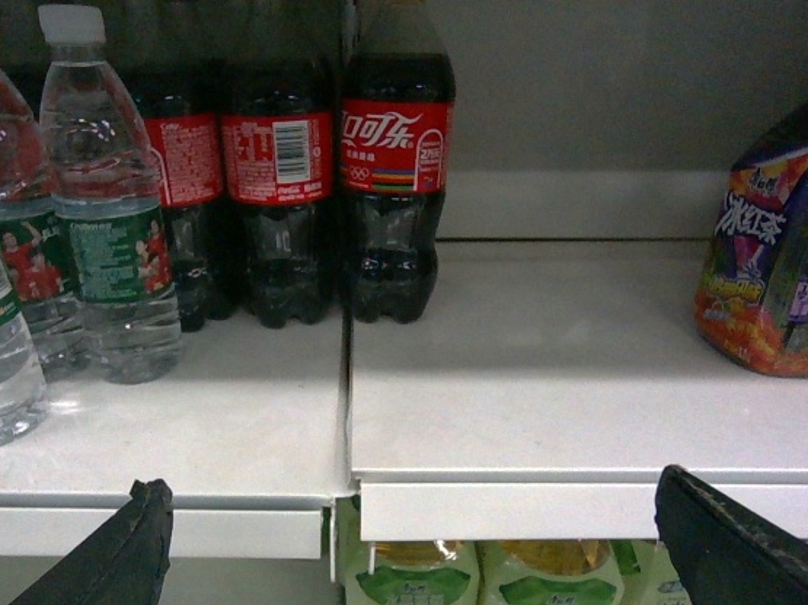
1. How far forward of the tool tip is the bottle near [398, 80], along the tool axis? Roughly is fine.
13 inches
2. in the cam frame, jaws up or down toward the bottle near [398, 80]
up
